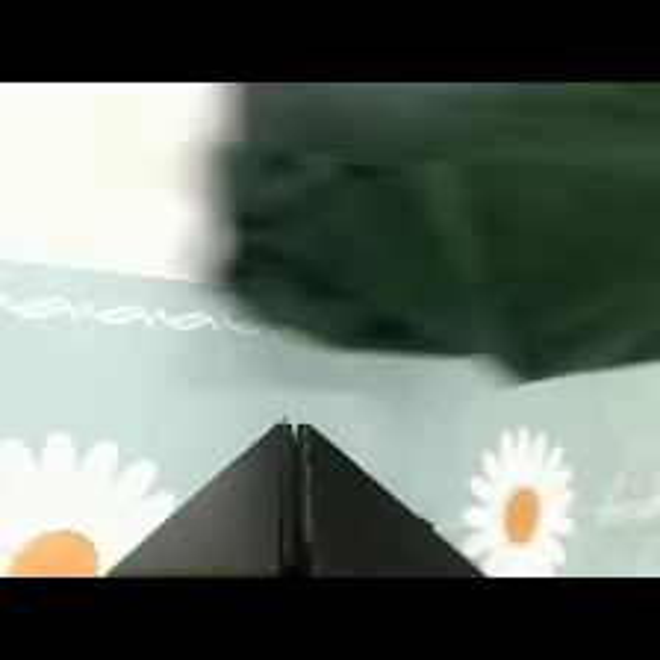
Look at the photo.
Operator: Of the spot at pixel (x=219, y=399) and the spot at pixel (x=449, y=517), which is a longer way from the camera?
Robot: the spot at pixel (x=449, y=517)
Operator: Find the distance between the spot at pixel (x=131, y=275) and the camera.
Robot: 321 millimeters
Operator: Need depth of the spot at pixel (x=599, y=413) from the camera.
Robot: 522 millimeters
